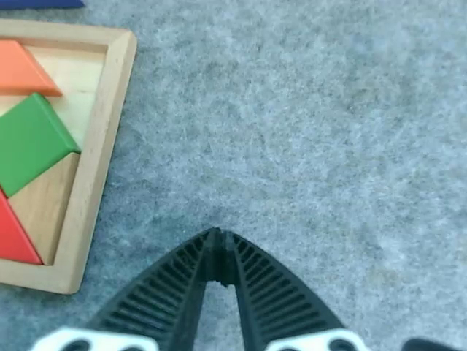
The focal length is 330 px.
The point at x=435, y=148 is 0 inches above the tabletop.
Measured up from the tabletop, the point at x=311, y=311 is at 2 inches.
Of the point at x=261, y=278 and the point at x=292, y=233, the point at x=261, y=278 is higher.
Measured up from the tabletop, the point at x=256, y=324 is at 2 inches.
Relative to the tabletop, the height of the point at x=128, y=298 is 2 inches.
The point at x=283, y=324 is 2 inches above the tabletop.
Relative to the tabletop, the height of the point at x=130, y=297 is 2 inches.
